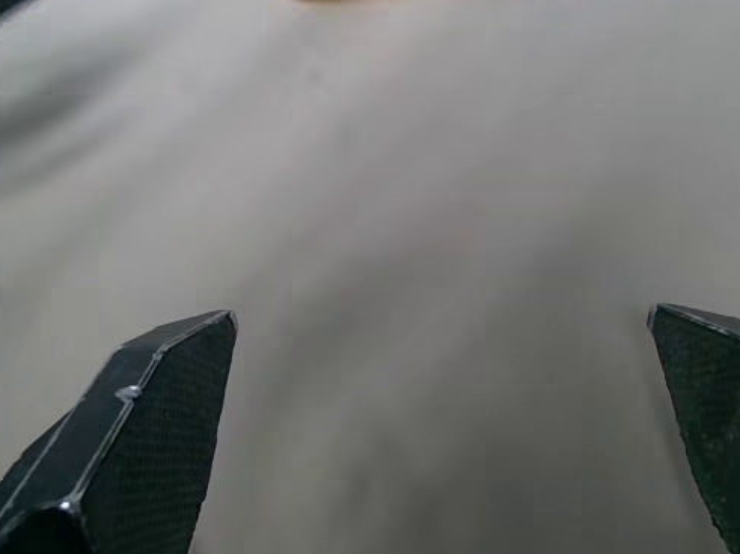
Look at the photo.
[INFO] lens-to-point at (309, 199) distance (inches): 6.4
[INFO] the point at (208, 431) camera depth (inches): 3.4
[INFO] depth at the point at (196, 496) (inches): 3.2
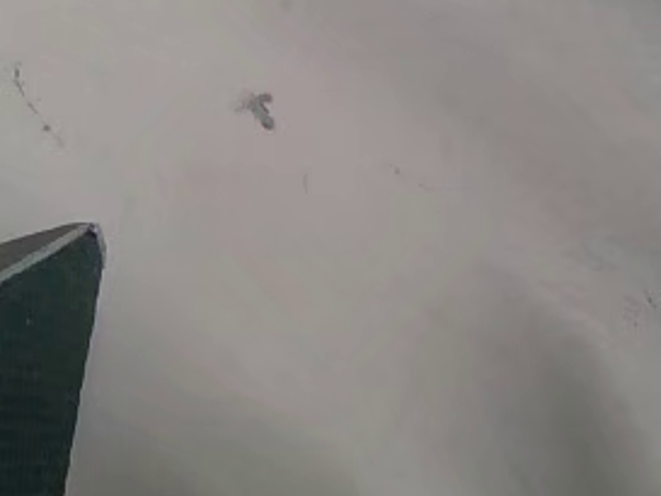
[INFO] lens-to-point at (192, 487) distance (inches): 4.5
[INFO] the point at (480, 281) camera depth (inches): 5.7
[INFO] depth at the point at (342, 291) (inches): 5.5
